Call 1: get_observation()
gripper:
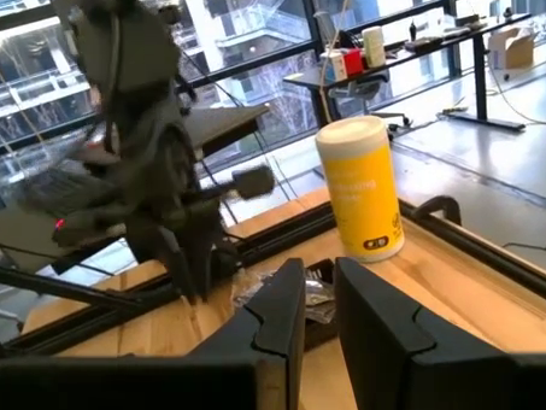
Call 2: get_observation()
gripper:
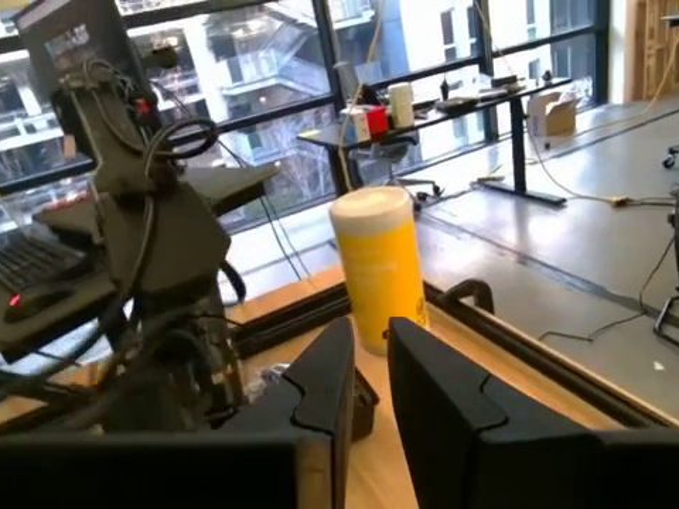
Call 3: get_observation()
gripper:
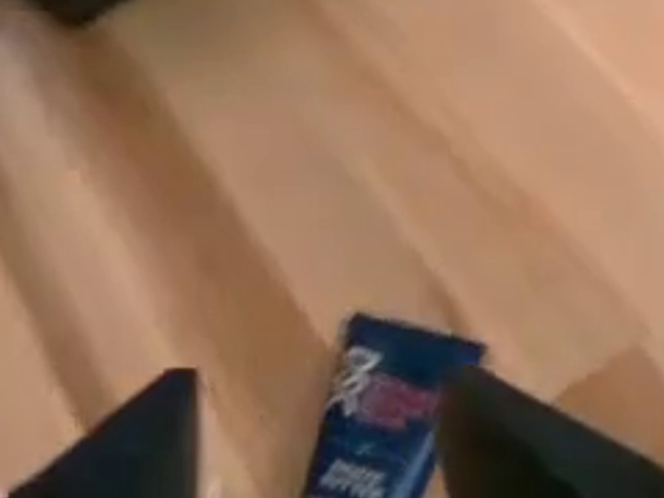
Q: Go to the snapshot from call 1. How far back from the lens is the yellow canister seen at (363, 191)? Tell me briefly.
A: Around 57.0 cm.
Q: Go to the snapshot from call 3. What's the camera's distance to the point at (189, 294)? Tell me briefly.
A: Roughly 31.9 cm.
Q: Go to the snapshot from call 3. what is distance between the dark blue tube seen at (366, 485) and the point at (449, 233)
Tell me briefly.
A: Looks like 9.3 cm.
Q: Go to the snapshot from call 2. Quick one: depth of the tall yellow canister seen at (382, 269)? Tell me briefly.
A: Looks like 58.4 cm.
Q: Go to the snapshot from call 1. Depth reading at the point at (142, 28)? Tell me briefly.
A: Approximately 27.3 cm.
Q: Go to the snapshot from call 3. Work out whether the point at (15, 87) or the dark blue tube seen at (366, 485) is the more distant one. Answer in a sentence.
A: That's the point at (15, 87).
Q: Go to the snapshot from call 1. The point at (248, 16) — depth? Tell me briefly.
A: Depth: 352.1 cm.
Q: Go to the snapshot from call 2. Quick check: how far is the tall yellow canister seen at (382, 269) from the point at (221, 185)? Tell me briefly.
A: Approximately 74.3 cm.
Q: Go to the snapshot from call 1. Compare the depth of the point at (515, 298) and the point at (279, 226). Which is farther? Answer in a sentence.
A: The point at (279, 226), it's more distant.
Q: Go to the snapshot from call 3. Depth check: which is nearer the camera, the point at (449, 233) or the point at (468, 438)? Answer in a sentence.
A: The point at (468, 438) is closest.
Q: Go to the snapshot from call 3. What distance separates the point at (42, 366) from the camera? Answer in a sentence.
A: It's 31.8 cm away.
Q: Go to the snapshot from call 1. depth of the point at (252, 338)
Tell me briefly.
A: Depth: 6.3 cm.
